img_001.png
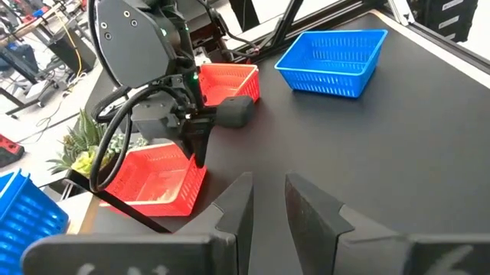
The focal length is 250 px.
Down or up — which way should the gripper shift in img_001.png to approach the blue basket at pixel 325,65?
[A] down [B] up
[B] up
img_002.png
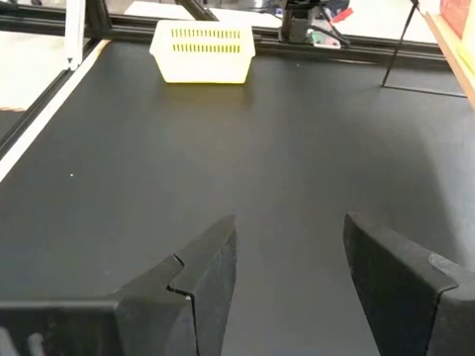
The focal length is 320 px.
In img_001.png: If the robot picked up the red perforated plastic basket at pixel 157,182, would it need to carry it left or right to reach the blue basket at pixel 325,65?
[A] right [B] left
[A] right
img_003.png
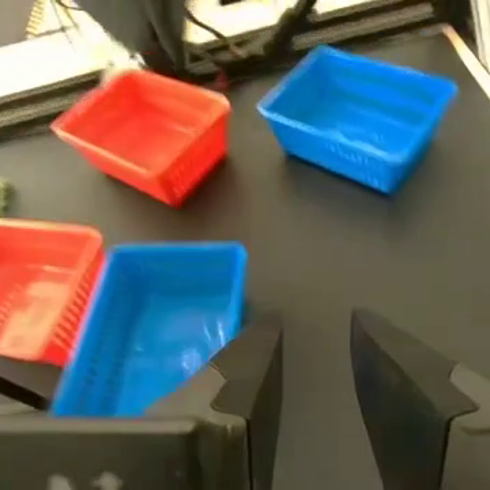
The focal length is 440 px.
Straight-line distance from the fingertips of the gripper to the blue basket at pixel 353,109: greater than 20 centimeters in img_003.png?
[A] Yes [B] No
[A] Yes
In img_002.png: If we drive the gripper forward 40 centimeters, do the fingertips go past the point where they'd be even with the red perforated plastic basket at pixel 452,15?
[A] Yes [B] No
[A] Yes
